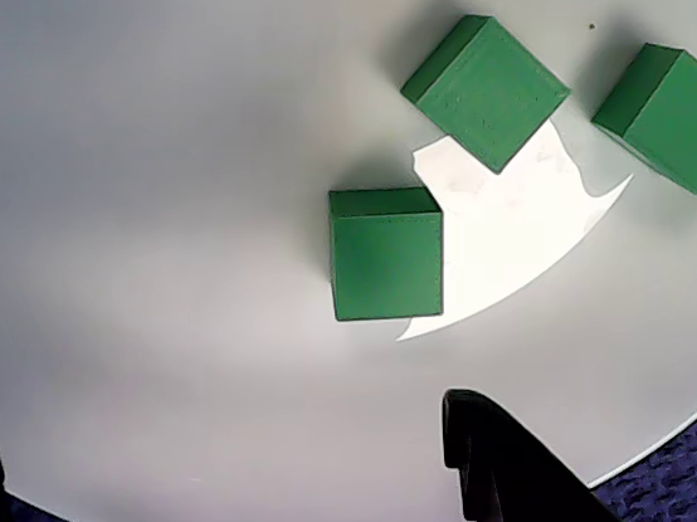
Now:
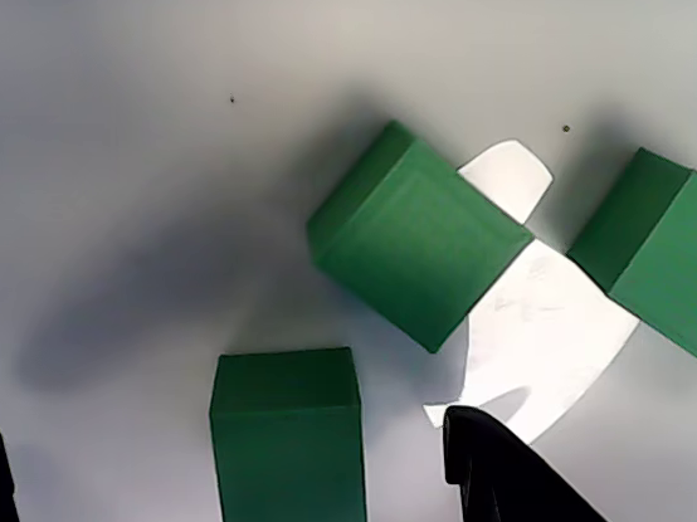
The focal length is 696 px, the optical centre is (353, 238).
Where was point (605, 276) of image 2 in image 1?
[620, 125]
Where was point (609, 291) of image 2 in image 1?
[623, 134]
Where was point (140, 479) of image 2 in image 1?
[252, 303]
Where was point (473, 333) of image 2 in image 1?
[524, 179]
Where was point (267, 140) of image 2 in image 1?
[373, 22]
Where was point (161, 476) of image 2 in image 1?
[272, 298]
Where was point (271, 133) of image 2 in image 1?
[376, 18]
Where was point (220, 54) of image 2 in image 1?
out of view
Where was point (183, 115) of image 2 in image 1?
[311, 2]
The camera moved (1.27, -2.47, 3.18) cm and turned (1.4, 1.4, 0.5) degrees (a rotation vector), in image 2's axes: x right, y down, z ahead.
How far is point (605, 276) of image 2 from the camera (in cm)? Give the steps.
In image 1: (620, 125)
Lens distortion: too large to triangulate
Depth by eye ~ 9.4 cm
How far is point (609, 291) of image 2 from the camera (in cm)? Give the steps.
In image 1: (623, 134)
Lens distortion: too large to triangulate
Depth by eye ~ 9.1 cm
